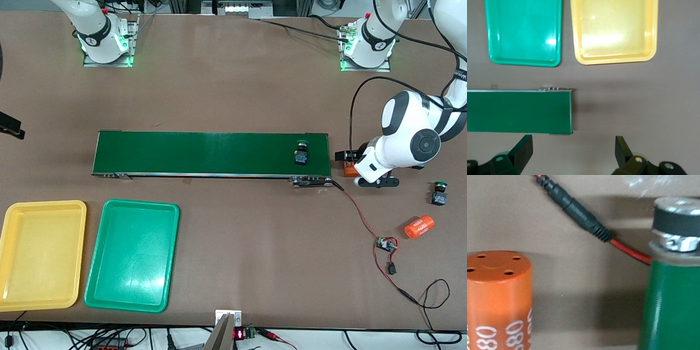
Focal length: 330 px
* **measured distance point (539, 327) to the orange cylinder at (495, 321):** 6.2 centimetres
* **point (531, 209) depth value:** 20.3 centimetres
* **depth to the orange cylinder at (495, 321):** 18.2 centimetres
* **depth margin point (564, 303) over point (511, 323):** 4.7 centimetres
* **distance camera to point (489, 249):** 20.9 centimetres
